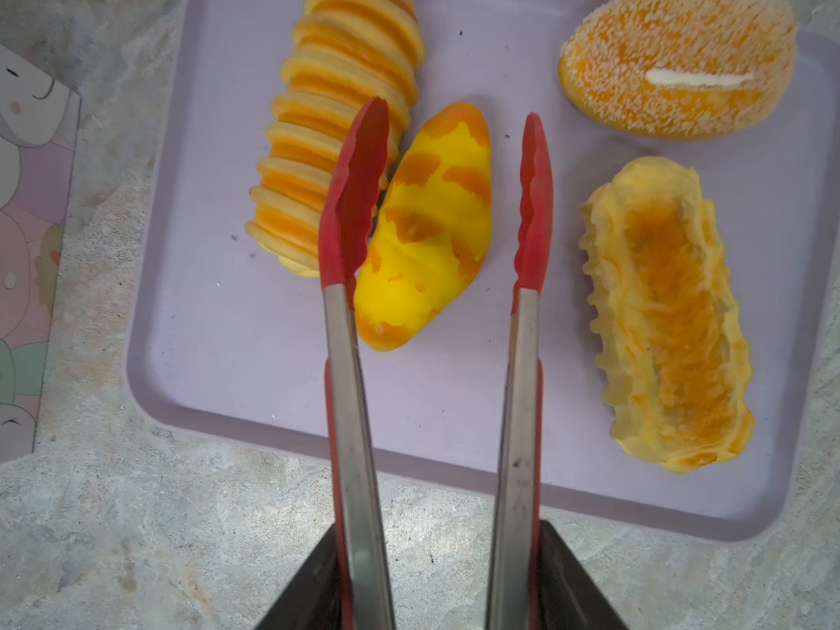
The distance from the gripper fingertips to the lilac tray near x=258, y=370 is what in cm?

16.1

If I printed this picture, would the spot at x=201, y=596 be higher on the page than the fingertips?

no

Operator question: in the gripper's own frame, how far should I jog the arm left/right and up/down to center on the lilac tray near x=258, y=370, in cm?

10.5 left; 2.2 down

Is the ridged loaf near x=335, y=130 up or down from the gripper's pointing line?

up

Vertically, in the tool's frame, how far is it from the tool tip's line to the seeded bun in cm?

11.8 up

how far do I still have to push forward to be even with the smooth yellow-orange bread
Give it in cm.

11.4

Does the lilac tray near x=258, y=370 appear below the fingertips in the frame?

no

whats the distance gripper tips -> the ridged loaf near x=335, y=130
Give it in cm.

17.2

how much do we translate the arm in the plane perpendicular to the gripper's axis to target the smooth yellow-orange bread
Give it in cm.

0.1 left; 5.3 up

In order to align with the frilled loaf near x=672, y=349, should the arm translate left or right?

right

